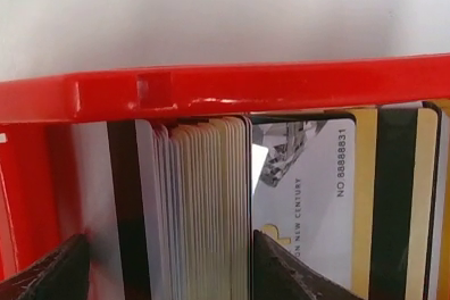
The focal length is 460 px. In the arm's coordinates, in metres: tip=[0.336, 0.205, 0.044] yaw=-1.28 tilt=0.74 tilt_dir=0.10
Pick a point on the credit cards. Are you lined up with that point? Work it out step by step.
Credit cards: at (199, 248)
Spot straight below the gripper: (171, 237)
Error right in the picture ≈ 0.005 m
Error up in the picture ≈ 0.002 m
Picture right, in the arm's axes = (cos(yaw), sin(yaw)) = (cos(-1.28), sin(-1.28)) = (0.287, -0.958)
Picture up, in the arm's axes = (-sin(yaw), cos(yaw)) = (0.958, 0.287)
Move = error right · picture right + error up · picture up = 0.005 · (0.287, -0.958) + 0.002 · (0.958, 0.287) = (0.003, -0.004) m
Goal = tip + move = (0.336, 0.205) + (0.003, -0.004) = (0.339, 0.201) m
Length of the move = √(0.003² + (-0.004)²) = 0.005 m
Lined up (within 0.02 m)? 0.005 < 0.02, so yes
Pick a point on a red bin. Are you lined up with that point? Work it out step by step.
Red bin: at (273, 86)
Spot straight below the gripper: (171, 237)
Error right in the picture ≈ 0.016 m
Error up in the picture ≈ 0.046 m
Picture right, in the arm's axes = (cos(yaw), sin(yaw)) = (cos(-1.28), sin(-1.28)) = (0.287, -0.958)
Picture up, in the arm's axes = (-sin(yaw), cos(yaw)) = (0.958, 0.287)
Move = error right · picture right + error up · picture up = 0.016 · (0.287, -0.958) + 0.046 · (0.958, 0.287) = (0.049, -0.002) m
Goal = tip + move = (0.336, 0.205) + (0.049, -0.002) = (0.385, 0.203) m
Length of the move = √(0.049² + (-0.002)²) = 0.049 m
Lined up (within 0.02 m)? 0.049 ≥ 0.02, so no
